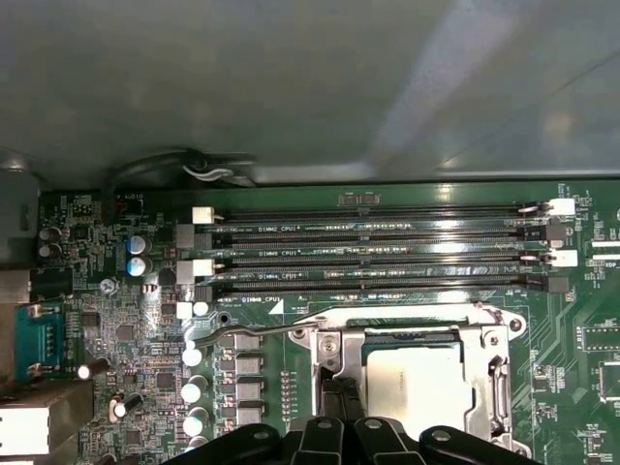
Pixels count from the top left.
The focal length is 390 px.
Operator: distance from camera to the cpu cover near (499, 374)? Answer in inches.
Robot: approx. 6.3 in
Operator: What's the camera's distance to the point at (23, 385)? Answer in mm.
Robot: approx. 153 mm
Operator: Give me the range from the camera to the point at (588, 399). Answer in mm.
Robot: approx. 166 mm
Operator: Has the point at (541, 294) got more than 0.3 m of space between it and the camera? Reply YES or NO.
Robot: NO
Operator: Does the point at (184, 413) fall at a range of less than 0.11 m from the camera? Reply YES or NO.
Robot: NO
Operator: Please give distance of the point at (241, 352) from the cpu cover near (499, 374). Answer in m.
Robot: approx. 0.109 m
